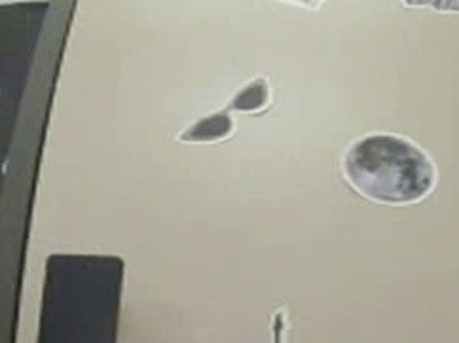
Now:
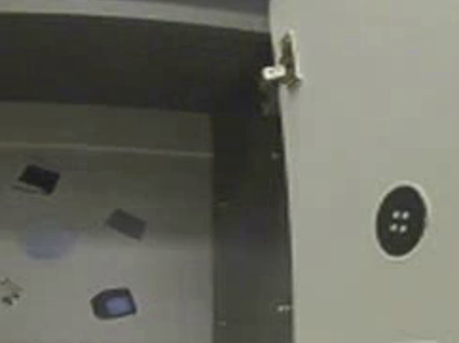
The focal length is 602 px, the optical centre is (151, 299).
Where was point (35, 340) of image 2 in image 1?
hidden
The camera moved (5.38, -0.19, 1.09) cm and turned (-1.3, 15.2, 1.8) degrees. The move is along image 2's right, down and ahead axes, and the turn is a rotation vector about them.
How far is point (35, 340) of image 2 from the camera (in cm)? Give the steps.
In image 1: hidden, so can't triangulate
Depth by eye ≈ 70.8 cm
